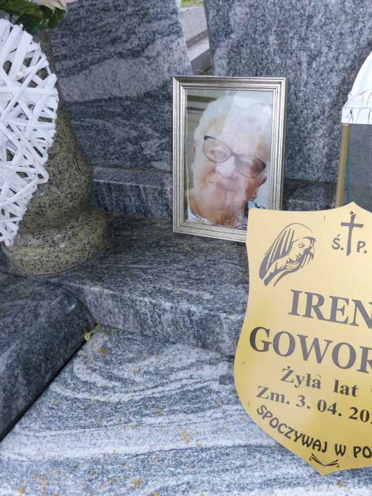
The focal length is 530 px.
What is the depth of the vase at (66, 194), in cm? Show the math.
Edges: (60, 93), (6, 257)
True size ≈ 21.2 cm
Apparent size = √((60 − 6)² + (257 − 93)²) = 173 px
Distance from the camera = focal length × true size / apparent size = 530 × 21.2 / 173 = 64.9 cm
